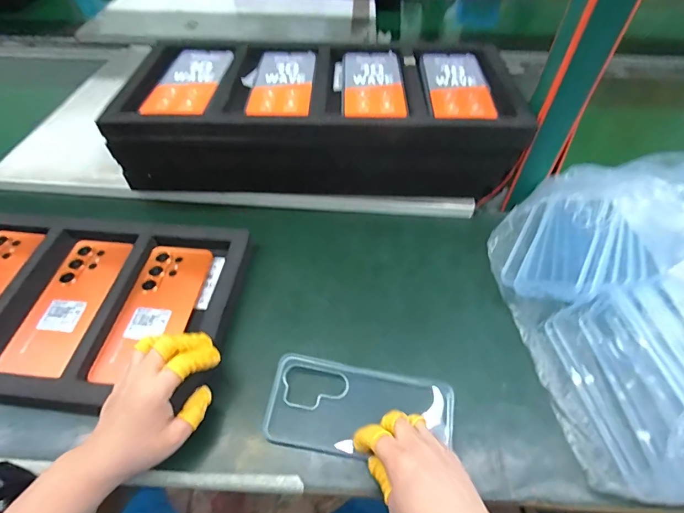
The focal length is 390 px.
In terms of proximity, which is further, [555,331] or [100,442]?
[555,331]

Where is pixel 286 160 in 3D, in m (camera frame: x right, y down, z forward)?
(-0.069, -0.119, 0.481)

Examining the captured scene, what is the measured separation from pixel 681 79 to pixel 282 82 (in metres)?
0.838

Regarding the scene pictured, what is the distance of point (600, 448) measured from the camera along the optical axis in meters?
0.353

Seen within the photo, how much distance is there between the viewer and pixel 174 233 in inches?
19.12

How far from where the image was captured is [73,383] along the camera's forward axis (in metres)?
0.364

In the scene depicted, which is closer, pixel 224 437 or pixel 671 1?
pixel 224 437

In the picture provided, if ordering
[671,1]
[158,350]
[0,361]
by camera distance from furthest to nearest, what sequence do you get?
1. [671,1]
2. [0,361]
3. [158,350]

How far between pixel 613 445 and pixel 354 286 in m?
0.290

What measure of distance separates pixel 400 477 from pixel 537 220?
1.081 ft

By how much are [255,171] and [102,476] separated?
1.150ft

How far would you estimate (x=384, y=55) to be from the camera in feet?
1.786

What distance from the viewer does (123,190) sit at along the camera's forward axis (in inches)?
22.06

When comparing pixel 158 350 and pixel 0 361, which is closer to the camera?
pixel 158 350

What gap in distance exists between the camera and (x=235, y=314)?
1.401 ft

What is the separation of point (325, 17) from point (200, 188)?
0.698 m

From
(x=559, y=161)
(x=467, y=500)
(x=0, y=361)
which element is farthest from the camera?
(x=559, y=161)

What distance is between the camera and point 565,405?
0.379 m

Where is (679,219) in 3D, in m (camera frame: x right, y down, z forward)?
(0.325, -0.036, 0.374)

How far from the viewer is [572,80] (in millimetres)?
403

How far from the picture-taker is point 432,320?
17.02 inches

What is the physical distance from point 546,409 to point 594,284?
138mm

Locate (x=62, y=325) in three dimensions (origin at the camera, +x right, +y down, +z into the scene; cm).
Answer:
(-30.2, 7.4, 42.0)
